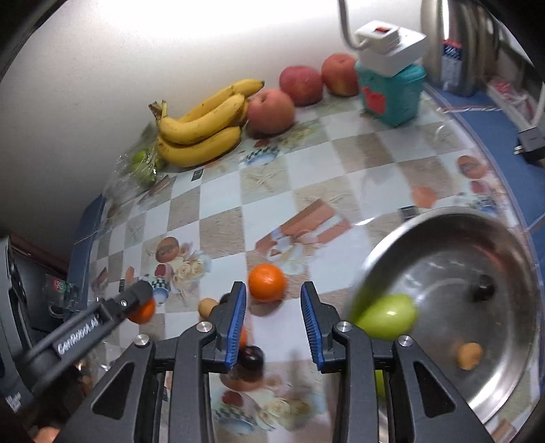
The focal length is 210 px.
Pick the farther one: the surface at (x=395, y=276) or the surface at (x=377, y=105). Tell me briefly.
Looks like the surface at (x=377, y=105).

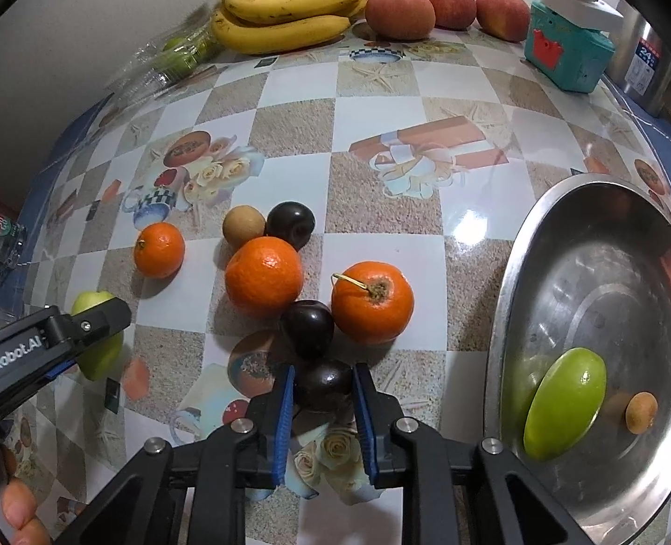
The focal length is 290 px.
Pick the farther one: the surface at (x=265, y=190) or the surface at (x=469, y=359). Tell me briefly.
Looks like the surface at (x=265, y=190).

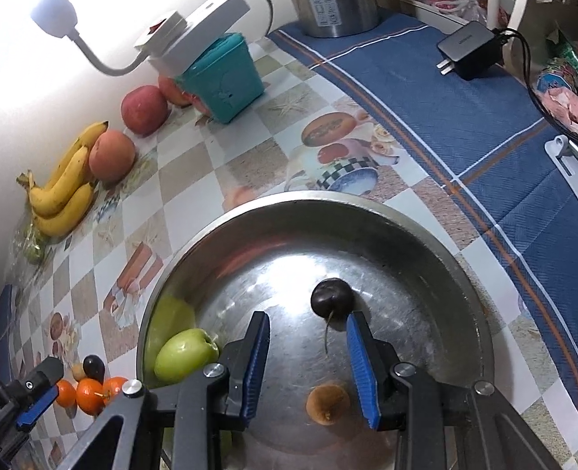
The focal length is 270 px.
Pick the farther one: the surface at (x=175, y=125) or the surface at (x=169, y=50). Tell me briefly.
Looks like the surface at (x=175, y=125).

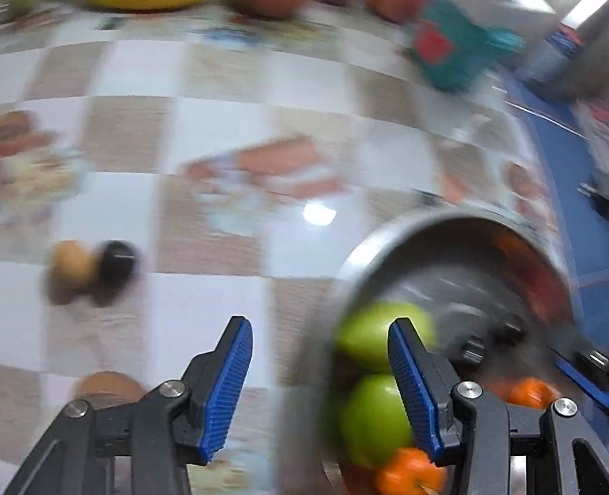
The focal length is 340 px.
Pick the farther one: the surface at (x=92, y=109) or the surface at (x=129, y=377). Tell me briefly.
Looks like the surface at (x=92, y=109).

